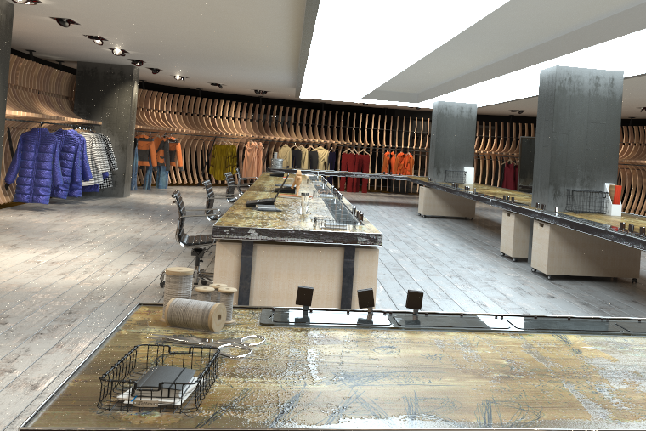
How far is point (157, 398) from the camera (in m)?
1.716
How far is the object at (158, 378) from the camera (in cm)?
172.1
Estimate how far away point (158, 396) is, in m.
1.716
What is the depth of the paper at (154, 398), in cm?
171.8
